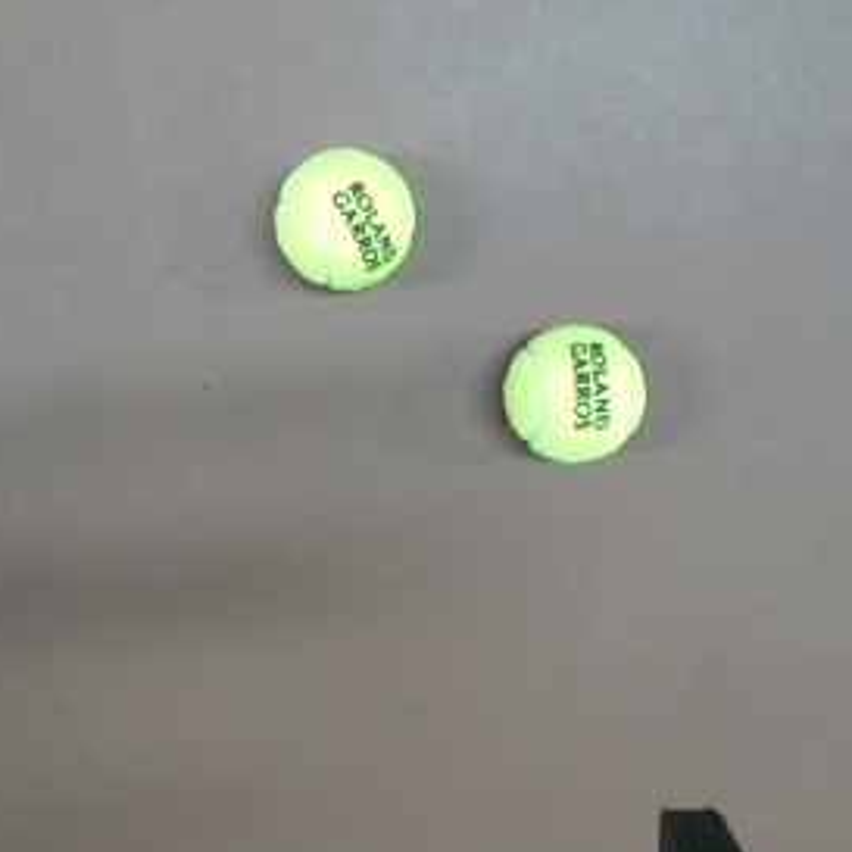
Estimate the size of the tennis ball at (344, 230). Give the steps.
Actual span ≈ 6.7 cm
Edges: (344, 148), (344, 288)
Span in pixels = 288 - 148 = 140 px
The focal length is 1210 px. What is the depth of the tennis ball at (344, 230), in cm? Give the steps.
Distance from the camera = focal length × actual span / span in pixels = 1210 × 6.7 / 140 = 57.9 cm
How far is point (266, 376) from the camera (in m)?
0.64
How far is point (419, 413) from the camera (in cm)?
64.4
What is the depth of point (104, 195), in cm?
62.8
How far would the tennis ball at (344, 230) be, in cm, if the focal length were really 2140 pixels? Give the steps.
Distance from the camera = focal length × actual span / span in pixels = 2140 × 6.7 / 140 = 102.4 cm
